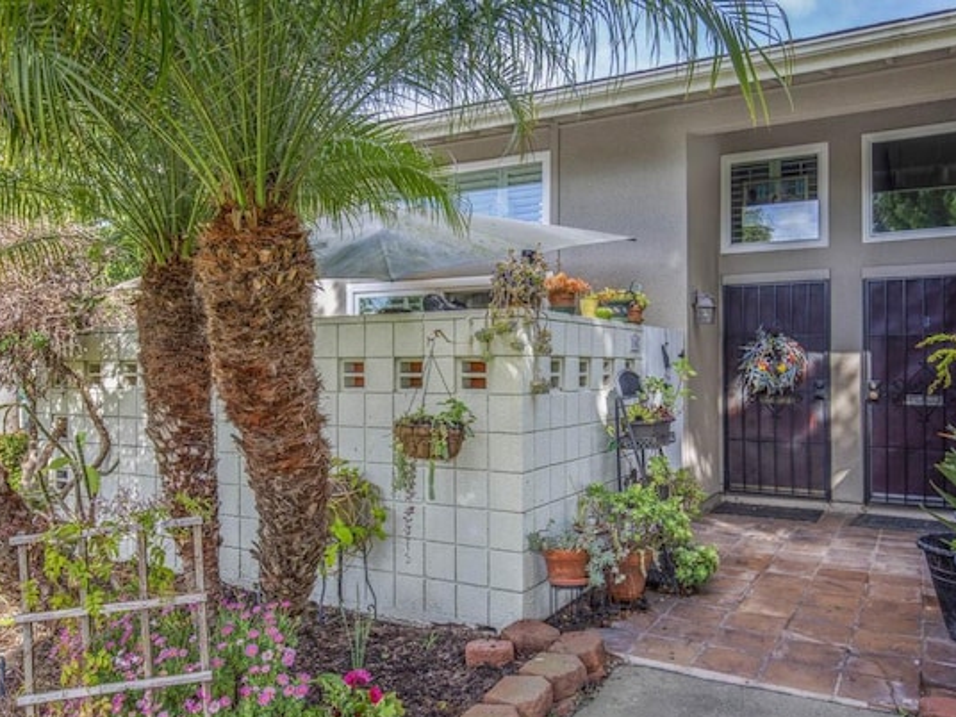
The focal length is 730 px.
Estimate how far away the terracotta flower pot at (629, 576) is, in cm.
446.5
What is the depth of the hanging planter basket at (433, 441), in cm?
399.4
